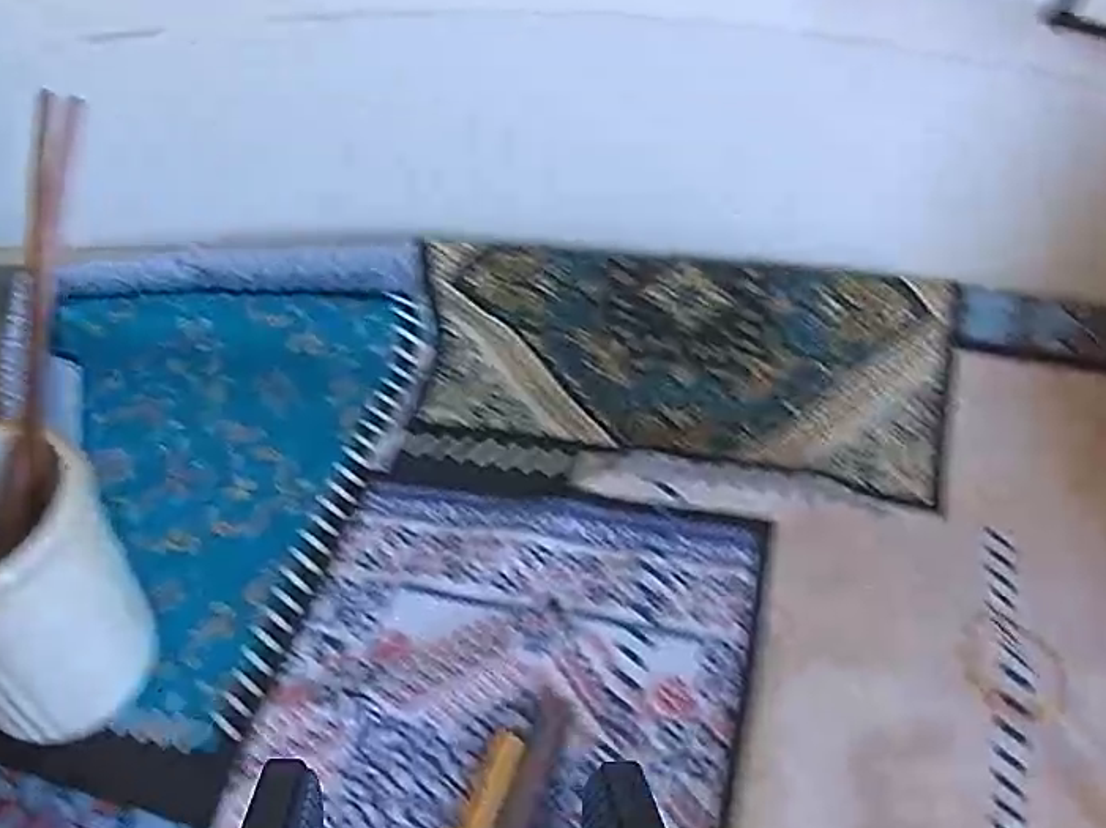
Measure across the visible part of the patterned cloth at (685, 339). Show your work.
Actual size: about 8.3 cm
Edges: (675, 451), (693, 261)
Apparent size = sqrt((693 - 675)^2 + (451 - 261)^2) = 191 px
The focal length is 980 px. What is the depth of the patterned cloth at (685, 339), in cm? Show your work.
Distance from the camera = focal length * actual size / apparent size = 980 * 8.3 / 191 = 42.6 cm
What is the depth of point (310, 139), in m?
0.41
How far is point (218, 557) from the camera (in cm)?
40.0
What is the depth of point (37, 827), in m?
0.33
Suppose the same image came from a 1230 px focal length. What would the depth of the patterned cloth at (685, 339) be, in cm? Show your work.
Distance from the camera = focal length * actual size / apparent size = 1230 * 8.3 / 191 = 53.5 cm
